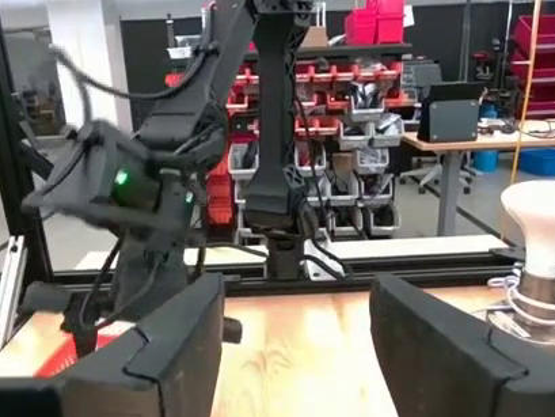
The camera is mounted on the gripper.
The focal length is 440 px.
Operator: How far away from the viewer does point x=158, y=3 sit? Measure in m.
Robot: about 4.28 metres
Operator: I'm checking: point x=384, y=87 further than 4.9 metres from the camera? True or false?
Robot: false
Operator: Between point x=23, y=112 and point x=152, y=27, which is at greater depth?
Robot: point x=152, y=27
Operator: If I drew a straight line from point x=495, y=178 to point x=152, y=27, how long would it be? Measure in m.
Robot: about 3.48 metres
